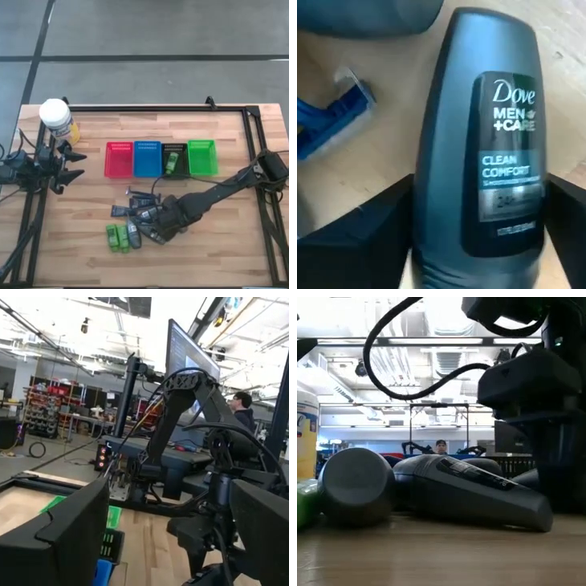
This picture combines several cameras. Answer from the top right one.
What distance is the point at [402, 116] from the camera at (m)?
0.105
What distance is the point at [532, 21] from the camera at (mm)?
88
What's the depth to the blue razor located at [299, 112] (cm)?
9.7
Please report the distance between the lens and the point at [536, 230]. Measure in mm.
84
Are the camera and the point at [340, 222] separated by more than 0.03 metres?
yes
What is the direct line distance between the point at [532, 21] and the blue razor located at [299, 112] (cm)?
8.8
